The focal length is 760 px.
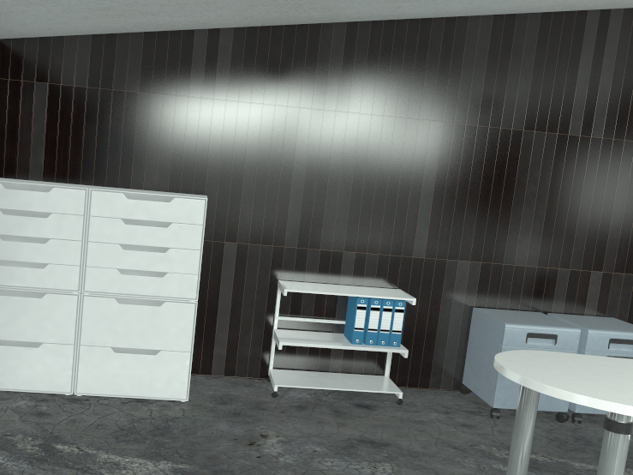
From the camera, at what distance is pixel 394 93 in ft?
16.0

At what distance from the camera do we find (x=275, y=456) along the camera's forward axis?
3.59m

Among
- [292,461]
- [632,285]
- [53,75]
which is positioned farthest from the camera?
[632,285]

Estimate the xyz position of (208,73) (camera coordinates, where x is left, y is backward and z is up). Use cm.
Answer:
(67, -470, 101)

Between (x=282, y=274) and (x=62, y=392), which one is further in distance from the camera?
(x=282, y=274)

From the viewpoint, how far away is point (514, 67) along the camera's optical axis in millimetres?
4983

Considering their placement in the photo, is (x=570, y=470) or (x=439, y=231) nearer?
(x=570, y=470)

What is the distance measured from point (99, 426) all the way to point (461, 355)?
2.48m

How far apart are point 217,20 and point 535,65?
206 cm

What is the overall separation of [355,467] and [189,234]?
1538mm

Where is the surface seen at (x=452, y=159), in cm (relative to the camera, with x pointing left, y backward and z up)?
(-87, -497, 50)

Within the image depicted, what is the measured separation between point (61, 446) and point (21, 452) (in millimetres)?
183

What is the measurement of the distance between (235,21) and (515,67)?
5.98 ft

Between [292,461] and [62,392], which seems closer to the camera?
[292,461]

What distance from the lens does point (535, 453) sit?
4039mm

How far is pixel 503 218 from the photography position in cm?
505

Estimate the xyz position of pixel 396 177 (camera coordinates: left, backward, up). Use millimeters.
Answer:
(-509, -4924, 386)

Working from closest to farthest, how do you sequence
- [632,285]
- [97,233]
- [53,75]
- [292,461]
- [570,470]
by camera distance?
[292,461]
[570,470]
[97,233]
[53,75]
[632,285]

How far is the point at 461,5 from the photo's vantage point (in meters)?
4.58

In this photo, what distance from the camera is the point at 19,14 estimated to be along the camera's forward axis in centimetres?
392

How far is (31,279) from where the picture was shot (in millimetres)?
4073

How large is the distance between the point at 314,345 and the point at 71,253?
1.51 m

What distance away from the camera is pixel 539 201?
508cm
